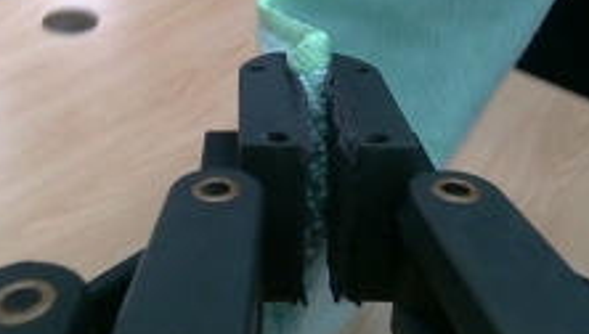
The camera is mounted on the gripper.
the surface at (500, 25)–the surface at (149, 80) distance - 307 mm
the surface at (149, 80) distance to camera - 454 mm
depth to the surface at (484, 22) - 211 mm
